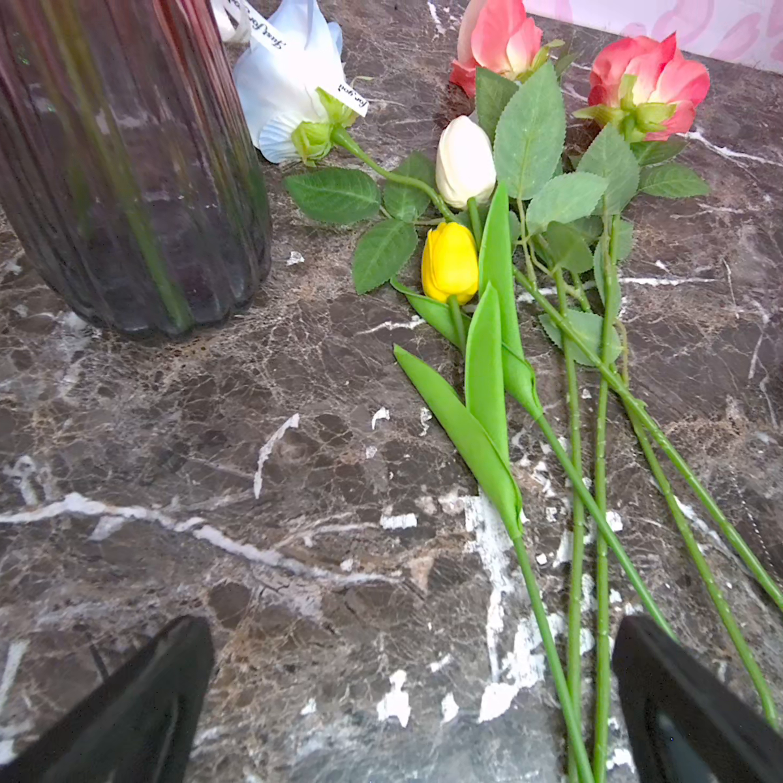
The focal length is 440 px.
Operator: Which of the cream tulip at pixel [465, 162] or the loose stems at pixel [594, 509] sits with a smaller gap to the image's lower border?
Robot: the loose stems
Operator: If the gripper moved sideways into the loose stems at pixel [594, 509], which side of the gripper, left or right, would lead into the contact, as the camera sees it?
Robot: right
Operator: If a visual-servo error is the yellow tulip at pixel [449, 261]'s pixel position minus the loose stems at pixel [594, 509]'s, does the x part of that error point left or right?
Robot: left
